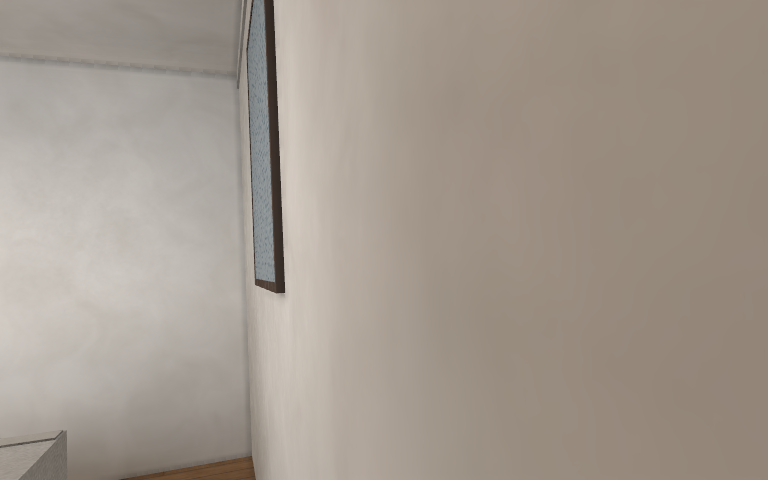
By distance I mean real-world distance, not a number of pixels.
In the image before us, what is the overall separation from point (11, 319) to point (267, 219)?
2426mm

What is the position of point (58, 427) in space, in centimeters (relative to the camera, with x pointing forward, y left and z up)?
(286.8, 201.1, -115.9)

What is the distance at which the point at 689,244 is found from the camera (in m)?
0.165

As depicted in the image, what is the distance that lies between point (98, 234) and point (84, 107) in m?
0.835

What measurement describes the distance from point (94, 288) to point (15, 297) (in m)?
0.422

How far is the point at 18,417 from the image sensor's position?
2805 mm

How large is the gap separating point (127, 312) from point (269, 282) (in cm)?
213.2

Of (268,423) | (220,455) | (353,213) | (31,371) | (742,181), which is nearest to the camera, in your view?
(742,181)

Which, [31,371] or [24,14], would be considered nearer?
[24,14]

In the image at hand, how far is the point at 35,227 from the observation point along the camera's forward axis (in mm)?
2896

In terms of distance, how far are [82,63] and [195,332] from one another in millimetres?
1918

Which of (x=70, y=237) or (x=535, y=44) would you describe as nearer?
(x=535, y=44)

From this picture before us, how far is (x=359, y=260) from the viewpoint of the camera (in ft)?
1.843

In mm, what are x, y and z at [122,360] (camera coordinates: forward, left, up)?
(3005, 1693, -780)

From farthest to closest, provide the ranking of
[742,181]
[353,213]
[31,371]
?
1. [31,371]
2. [353,213]
3. [742,181]

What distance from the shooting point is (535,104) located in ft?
0.796

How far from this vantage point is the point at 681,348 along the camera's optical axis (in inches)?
6.67

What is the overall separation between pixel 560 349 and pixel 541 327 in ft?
0.054

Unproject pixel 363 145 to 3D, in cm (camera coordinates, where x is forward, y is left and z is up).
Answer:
(53.2, 2.3, 10.8)

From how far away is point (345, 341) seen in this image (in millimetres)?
639

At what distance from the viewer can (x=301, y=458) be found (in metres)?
1.056

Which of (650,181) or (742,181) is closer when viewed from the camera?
(742,181)

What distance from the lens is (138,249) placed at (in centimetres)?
307.7
